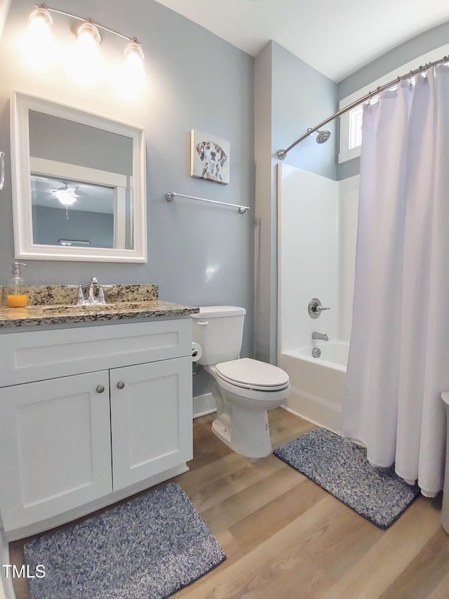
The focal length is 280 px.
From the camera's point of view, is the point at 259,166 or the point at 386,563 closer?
the point at 386,563

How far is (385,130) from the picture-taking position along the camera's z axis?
1.38 meters

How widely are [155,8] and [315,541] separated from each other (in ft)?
9.13

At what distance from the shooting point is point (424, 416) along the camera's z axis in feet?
3.96

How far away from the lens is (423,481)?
120 cm

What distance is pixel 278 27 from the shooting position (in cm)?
186

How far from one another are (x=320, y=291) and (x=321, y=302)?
0.09 meters

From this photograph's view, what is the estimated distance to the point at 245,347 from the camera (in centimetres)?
219

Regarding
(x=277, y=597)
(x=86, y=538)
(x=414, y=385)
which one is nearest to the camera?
(x=277, y=597)

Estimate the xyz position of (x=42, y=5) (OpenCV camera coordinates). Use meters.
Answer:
(-0.84, -1.36, 1.30)

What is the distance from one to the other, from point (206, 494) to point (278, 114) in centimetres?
239

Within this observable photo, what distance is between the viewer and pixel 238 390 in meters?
1.44

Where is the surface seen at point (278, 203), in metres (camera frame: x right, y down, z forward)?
(0.39, -0.70, 2.06)

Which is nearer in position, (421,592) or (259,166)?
(421,592)

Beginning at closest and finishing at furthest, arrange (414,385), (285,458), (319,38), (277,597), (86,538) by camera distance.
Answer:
(277,597), (86,538), (414,385), (285,458), (319,38)

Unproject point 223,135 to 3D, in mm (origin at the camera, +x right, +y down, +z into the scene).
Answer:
(-7, -1141, 1964)

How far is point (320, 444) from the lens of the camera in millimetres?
1638

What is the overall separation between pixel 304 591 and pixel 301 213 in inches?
82.0

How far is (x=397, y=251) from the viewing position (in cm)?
134

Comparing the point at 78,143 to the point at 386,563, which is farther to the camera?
the point at 78,143

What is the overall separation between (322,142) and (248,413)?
194 centimetres

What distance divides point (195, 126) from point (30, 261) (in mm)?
1294

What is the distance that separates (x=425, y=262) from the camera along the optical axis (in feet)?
4.06
